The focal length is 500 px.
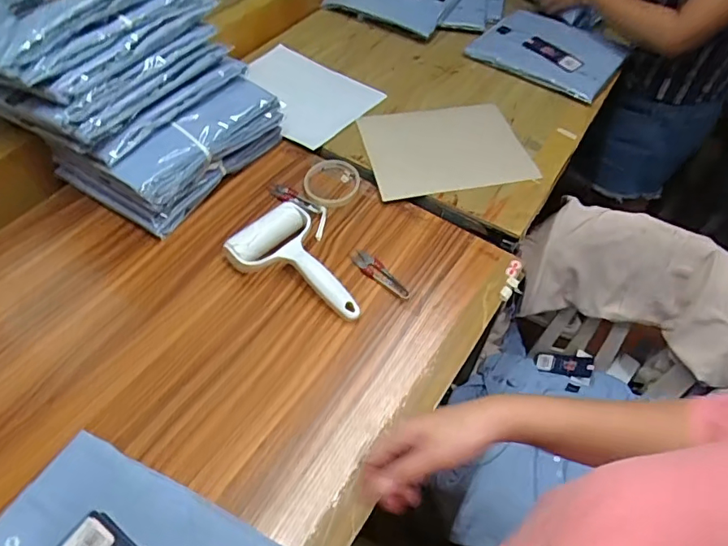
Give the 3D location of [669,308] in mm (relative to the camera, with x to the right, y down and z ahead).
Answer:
(562, 65, 910)

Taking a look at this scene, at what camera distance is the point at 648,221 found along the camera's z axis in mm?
844

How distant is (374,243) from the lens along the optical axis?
70.0 centimetres

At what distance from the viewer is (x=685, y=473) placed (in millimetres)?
253

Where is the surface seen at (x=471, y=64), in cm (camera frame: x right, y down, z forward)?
(20.7, -39.9, 96.0)

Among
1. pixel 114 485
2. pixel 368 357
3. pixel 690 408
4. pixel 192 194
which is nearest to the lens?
pixel 690 408

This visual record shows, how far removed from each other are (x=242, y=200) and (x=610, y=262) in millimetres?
647

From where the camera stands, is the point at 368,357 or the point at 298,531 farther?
the point at 368,357

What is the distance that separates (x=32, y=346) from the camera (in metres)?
0.606

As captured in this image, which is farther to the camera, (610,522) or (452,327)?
(452,327)

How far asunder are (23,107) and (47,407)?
344 millimetres

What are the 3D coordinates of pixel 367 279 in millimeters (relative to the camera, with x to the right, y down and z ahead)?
(5, 8, 668)

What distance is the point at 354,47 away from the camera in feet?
3.345

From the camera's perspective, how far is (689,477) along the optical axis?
0.248 metres

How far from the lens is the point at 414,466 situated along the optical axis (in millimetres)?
405

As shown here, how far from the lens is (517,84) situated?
36.71 inches

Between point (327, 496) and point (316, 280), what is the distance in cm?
24.5

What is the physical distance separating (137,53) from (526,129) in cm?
59.6

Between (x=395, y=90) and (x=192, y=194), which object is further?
(x=395, y=90)

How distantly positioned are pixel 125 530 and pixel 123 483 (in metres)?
0.040

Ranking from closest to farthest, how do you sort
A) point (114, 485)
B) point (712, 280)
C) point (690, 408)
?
point (690, 408)
point (114, 485)
point (712, 280)

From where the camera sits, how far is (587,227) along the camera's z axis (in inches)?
34.75

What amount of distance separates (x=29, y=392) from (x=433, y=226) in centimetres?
53.9
